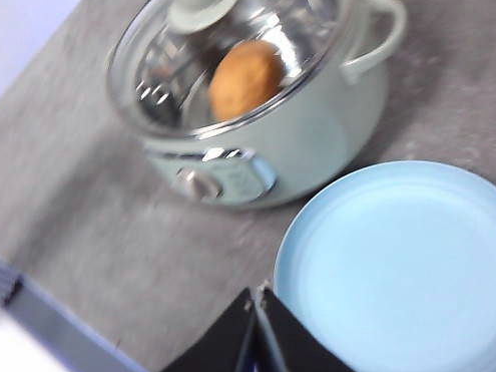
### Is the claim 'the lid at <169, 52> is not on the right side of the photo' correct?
yes

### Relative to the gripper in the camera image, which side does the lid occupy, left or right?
left

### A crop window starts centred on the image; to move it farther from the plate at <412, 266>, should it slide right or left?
left

